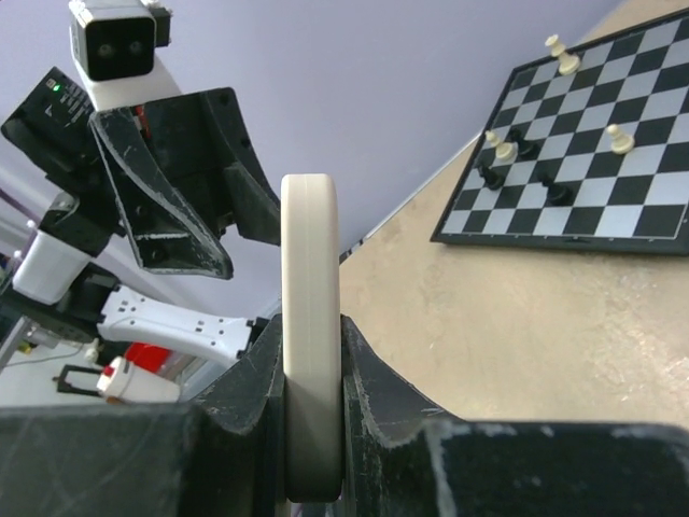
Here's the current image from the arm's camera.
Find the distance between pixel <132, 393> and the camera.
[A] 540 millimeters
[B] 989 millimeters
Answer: B
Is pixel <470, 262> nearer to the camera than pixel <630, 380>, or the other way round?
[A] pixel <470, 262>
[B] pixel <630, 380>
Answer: B
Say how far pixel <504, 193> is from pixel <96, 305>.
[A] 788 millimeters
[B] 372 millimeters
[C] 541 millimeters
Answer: C
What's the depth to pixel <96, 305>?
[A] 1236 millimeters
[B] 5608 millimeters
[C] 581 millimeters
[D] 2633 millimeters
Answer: C
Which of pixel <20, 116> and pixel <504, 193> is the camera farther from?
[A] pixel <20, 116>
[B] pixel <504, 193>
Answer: B
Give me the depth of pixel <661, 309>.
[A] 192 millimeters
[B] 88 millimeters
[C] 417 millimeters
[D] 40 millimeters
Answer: C
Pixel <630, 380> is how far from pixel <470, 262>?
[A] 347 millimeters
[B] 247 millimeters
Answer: B
